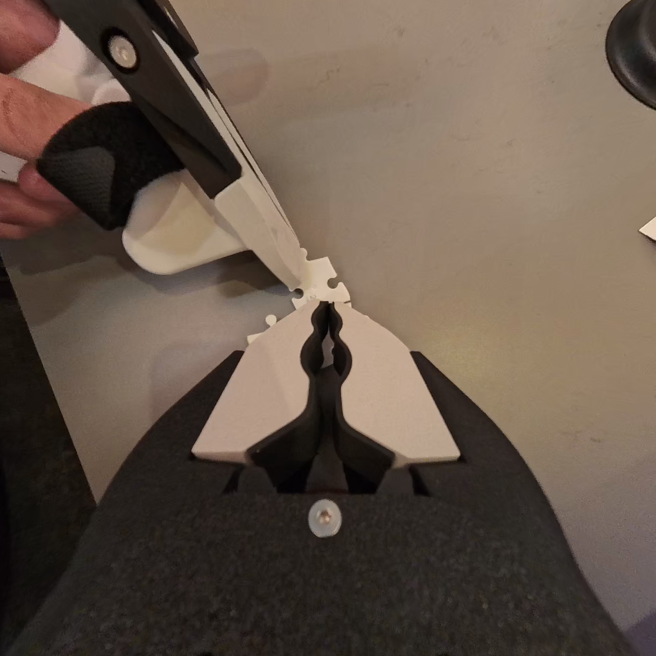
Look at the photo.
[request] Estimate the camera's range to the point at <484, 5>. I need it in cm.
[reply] 17.3
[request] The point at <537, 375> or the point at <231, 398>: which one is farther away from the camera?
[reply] point at <537, 375>
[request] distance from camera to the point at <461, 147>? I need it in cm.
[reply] 15.9
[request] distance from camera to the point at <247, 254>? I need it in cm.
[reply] 15.4
